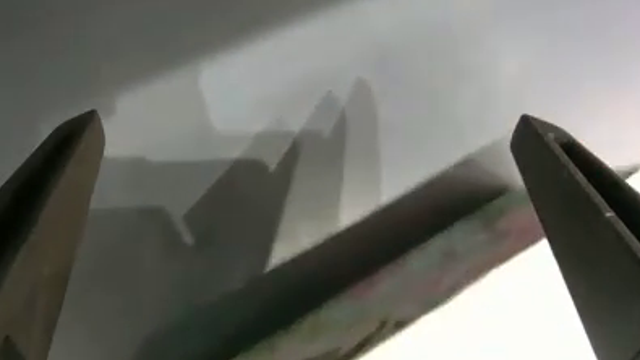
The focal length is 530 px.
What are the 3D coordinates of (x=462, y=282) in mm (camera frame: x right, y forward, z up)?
(40, 157, -29)

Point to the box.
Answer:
(435, 325)

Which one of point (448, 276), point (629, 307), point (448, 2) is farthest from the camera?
point (448, 2)

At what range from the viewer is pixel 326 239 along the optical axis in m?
0.194

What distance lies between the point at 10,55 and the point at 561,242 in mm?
171

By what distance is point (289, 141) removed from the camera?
0.190 metres

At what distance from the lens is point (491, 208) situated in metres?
0.206

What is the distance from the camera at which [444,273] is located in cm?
17.0

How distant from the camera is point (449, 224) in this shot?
20.9cm

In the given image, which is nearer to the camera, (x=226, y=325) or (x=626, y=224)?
(x=626, y=224)

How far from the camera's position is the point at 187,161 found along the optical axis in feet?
0.588

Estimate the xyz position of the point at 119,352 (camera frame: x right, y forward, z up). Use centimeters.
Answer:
(-6.6, 17.0, -5.6)

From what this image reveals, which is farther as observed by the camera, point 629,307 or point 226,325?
point 226,325

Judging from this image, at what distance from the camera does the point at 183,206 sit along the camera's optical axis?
0.178m

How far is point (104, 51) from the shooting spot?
17.6cm

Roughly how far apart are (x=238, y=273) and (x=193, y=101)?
6.2cm

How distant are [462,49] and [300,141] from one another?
0.078 metres
